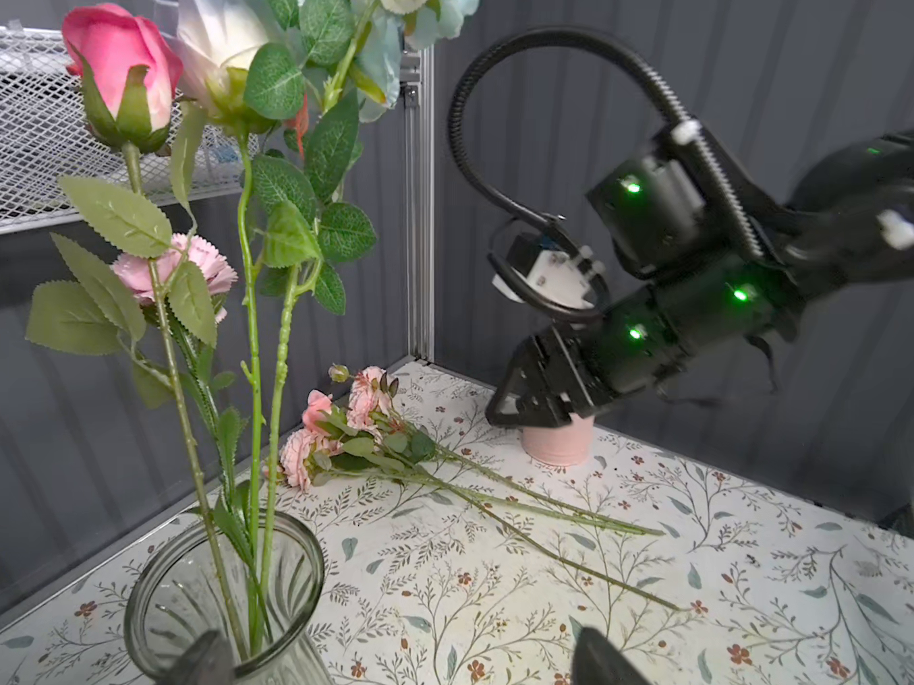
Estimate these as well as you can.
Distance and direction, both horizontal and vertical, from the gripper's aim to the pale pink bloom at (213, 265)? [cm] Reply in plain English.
Move 10.8 centimeters to the left and 3.1 centimeters up to align with the pale pink bloom at (213, 265).

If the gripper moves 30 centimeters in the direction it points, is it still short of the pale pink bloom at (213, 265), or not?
no

